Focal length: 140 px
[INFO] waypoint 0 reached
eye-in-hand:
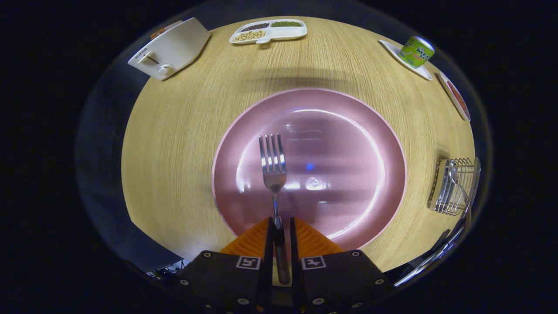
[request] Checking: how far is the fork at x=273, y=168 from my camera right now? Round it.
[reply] approx. 6 in
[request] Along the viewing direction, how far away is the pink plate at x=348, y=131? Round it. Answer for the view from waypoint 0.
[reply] approx. 6 in
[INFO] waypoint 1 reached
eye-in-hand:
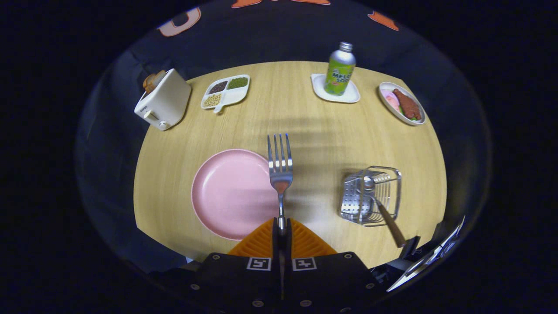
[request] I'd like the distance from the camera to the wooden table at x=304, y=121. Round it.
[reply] approx. 13 in
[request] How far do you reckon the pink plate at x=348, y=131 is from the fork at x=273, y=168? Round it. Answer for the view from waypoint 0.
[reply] approx. 4 in
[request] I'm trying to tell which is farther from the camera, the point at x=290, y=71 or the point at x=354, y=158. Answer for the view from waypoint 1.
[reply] the point at x=290, y=71
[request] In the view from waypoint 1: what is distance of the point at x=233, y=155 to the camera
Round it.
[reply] approx. 12 in
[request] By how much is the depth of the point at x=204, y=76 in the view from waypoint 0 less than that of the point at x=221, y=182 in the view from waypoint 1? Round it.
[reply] 5 in
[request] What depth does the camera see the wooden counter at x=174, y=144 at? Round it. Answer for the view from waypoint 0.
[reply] approx. 7 in
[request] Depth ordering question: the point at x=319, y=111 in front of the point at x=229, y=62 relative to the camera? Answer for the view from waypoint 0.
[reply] yes
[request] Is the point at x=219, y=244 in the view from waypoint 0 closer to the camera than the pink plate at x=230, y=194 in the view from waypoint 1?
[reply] yes
